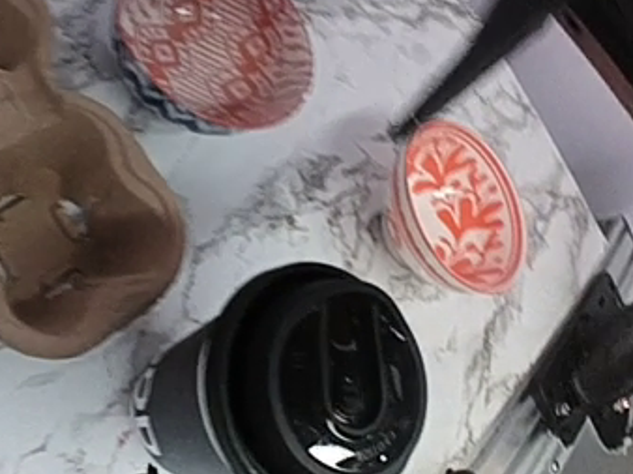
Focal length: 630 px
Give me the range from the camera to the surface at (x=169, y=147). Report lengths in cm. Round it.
33 cm
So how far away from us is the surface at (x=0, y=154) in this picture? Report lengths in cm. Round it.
24 cm
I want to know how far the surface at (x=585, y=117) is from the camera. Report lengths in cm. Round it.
66 cm
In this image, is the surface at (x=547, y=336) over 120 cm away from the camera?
No
